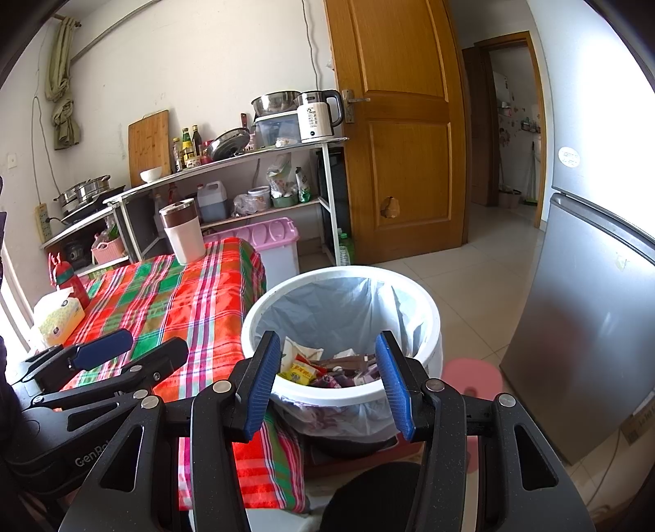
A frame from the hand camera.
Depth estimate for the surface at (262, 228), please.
About 1.257 metres.
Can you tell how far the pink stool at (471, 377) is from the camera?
About 0.532 metres.
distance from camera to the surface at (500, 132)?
About 2.034 metres.
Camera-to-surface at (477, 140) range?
About 2.007 metres.
